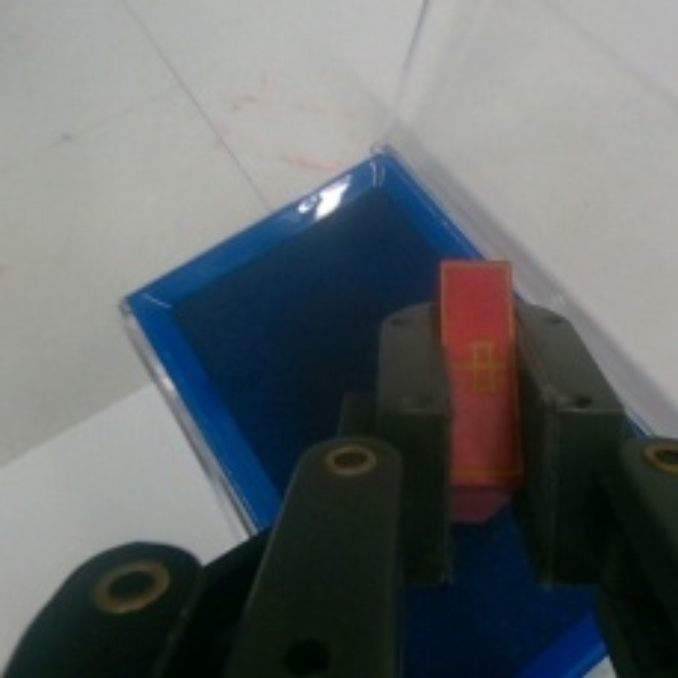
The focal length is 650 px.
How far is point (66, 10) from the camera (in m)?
0.242
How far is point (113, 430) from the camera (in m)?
0.166
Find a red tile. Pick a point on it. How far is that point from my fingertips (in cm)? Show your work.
Where the fingertips would meet: at (464, 359), depth ≈ 11.2 cm
Red tile: at (478, 368), depth ≈ 9.2 cm
Forward = object depth − fingertip depth = 9.2 − 11.2 = -2.0 cm
Right of the fingertips ≈ 0.0 cm
Down from the fingertips ≈ 0.0 cm
Straight-line distance = √(forward² + right² + down²) = √((-2.0)² + 0.0² + 0.0²) = 2.0 cm
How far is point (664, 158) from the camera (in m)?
0.200
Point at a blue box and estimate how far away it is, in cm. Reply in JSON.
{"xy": [276, 309], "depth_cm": 16.3}
